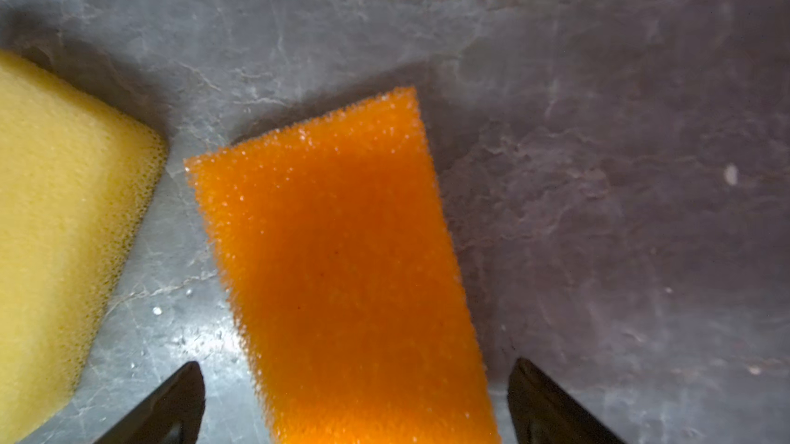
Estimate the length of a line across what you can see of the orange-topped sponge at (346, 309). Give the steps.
True span ≈ 7.0 cm
Edges: (241, 336), (460, 281)
Span in pixels = √((460 − 241)² + (336 − 281)²) = 226 px
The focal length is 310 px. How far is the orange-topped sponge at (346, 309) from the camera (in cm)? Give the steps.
Depth = focal length × true span / span in pixels = 310 × 7.0 / 226 = 9.6 cm
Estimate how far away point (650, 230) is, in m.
0.106
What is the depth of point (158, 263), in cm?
11.6
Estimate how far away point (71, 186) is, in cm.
8.8
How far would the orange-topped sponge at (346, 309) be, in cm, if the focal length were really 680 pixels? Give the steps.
Depth = focal length × true span / span in pixels = 680 × 7.0 / 226 = 21.1 cm
